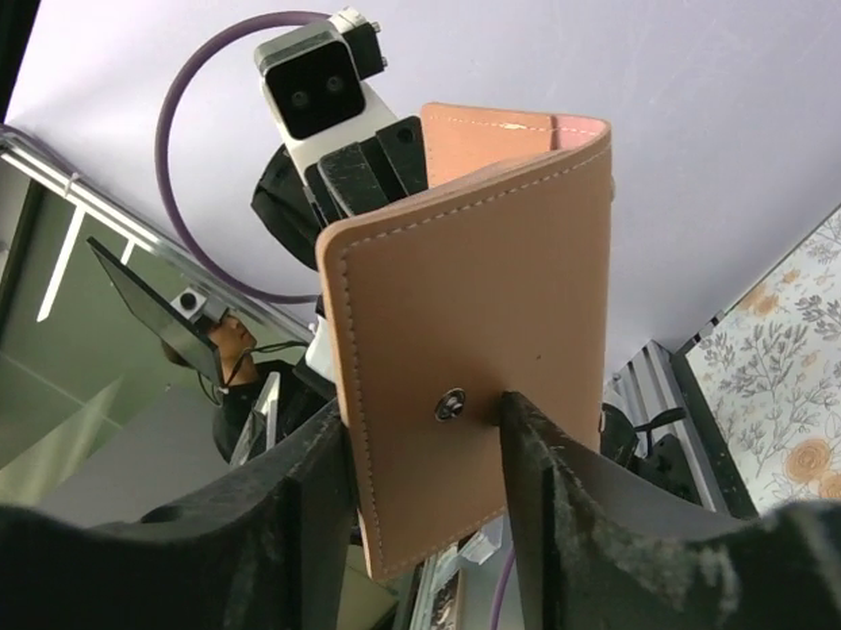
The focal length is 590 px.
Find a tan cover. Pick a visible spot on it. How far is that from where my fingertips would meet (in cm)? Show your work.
Where the fingertips would meet: at (429, 403), depth ~ 14.9 cm
Tan cover: at (464, 271), depth ~ 12.4 cm
Forward = object depth - fingertip depth = 12.4 - 14.9 = -2.5 cm
Right of the fingertips ~ 0.7 cm
Down from the fingertips ~ -3.1 cm
Distance = sqrt(forward**2 + right**2 + down**2) = sqrt((-2.5)**2 + 0.7**2 + (-3.1)**2) = 4.0 cm
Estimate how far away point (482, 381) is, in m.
0.137
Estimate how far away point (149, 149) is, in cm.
80.8
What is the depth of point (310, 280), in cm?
85.6
